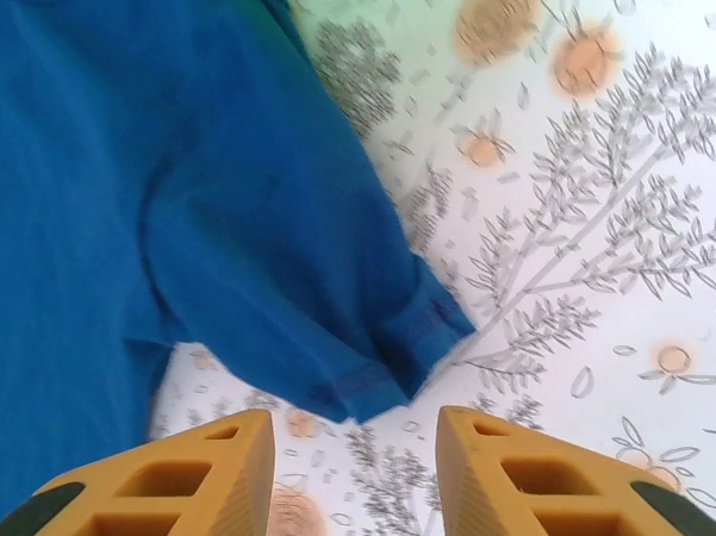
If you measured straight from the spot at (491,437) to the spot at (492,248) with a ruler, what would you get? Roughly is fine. 11 cm
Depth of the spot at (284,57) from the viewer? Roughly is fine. 20 cm
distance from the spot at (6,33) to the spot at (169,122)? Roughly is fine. 18 cm
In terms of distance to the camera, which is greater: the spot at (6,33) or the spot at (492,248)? the spot at (6,33)
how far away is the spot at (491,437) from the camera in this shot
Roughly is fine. 8 cm
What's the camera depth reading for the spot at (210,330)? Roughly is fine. 20 cm
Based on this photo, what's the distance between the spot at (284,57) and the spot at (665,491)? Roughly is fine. 19 cm
